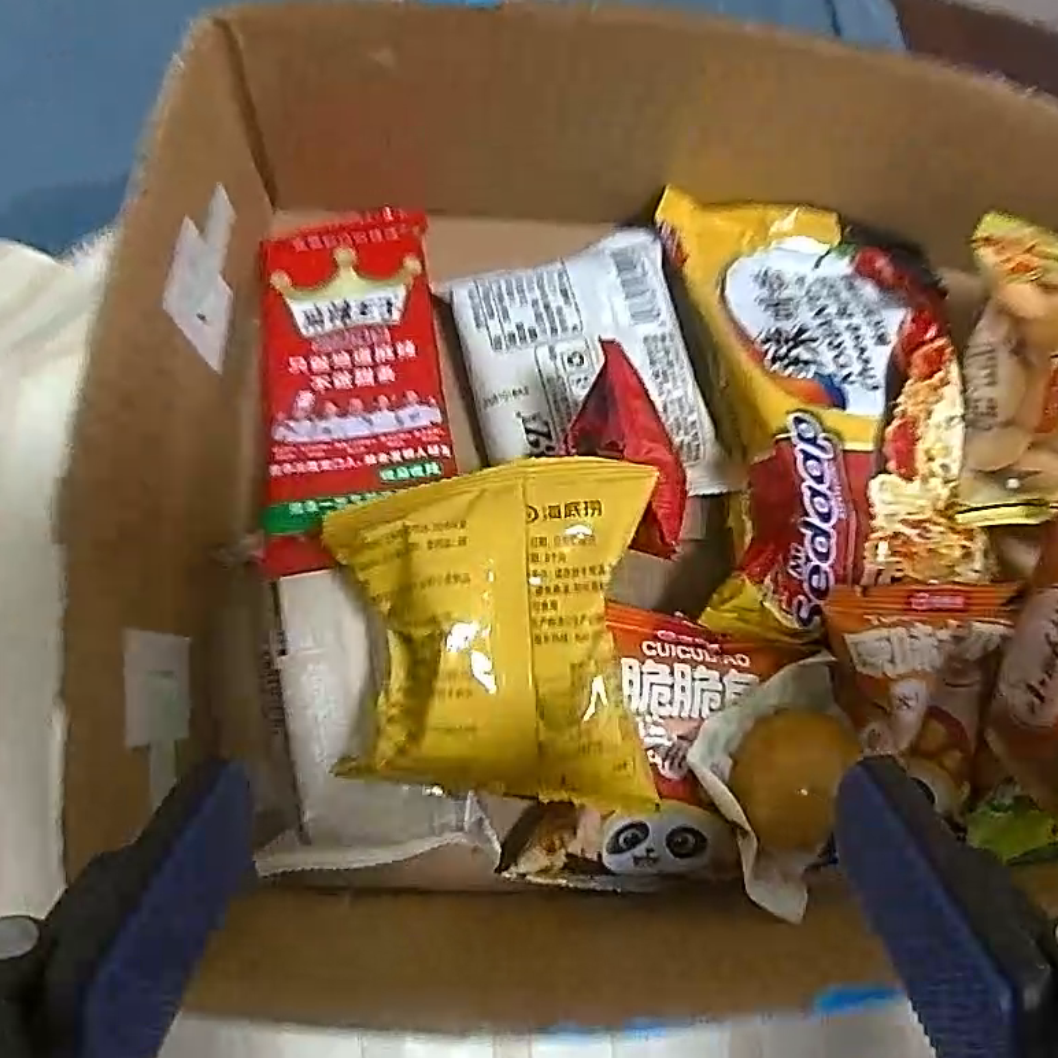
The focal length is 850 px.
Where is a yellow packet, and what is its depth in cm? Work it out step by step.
Position in the image: (484, 573)
Opposite edges: (488, 470), (489, 790)
Size in the image = sqrt((489 - 488)^2 + (790 - 470)^2) = 320 px
Real size ≈ 8.0 cm
Depth = focal length * real size / size in the image = 850 * 8.0 / 320 = 21.2 cm
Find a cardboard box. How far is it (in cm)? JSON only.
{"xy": [531, 122], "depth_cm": 24.6}
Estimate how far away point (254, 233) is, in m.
0.267
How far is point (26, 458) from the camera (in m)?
0.253
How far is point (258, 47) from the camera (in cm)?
20.5
